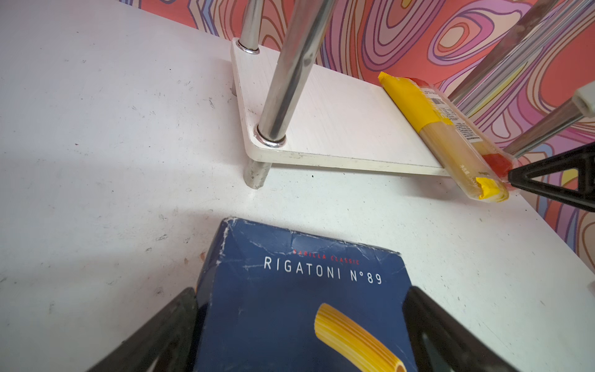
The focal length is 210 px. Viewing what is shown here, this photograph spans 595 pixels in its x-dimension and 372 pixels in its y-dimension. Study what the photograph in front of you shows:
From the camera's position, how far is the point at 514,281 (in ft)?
1.072

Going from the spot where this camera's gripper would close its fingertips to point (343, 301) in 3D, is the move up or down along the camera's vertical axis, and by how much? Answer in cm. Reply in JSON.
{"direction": "down", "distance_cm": 1.8}

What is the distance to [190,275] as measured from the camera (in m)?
0.160

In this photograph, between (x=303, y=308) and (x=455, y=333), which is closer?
(x=455, y=333)

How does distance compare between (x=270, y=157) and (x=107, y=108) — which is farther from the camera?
(x=107, y=108)

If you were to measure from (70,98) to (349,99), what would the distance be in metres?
0.321

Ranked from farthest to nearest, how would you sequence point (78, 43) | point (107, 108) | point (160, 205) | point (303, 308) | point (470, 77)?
point (470, 77), point (78, 43), point (107, 108), point (160, 205), point (303, 308)

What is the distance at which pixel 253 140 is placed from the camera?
0.178 meters

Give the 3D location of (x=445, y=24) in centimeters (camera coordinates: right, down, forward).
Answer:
(37.9, -38.0, 53.9)

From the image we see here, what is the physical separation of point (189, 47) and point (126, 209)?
29.2 centimetres

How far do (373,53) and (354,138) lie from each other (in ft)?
1.389

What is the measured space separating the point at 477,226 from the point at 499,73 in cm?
58.5

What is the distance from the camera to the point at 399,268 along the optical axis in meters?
0.159

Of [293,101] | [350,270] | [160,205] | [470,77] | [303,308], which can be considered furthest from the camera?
[470,77]

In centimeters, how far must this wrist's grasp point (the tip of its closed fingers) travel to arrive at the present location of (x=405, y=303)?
4.9

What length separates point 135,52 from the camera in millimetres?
283

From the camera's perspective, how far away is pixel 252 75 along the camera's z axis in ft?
0.793

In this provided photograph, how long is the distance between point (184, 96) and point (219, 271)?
0.248 meters

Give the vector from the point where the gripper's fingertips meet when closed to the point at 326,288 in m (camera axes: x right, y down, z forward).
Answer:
(0.017, 0.010, 0.034)

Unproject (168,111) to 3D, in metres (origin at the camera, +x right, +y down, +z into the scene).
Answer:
(-0.155, -0.077, 0.245)

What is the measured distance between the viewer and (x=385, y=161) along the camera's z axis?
0.247m

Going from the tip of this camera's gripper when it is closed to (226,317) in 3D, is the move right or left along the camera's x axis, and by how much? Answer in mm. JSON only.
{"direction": "left", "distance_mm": 33}

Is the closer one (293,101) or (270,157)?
(293,101)

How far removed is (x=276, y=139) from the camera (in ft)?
0.602

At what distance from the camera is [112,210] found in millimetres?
165

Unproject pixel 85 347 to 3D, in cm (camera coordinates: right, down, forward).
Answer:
(-12.3, 8.9, 12.0)

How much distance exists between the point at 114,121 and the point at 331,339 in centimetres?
26.4
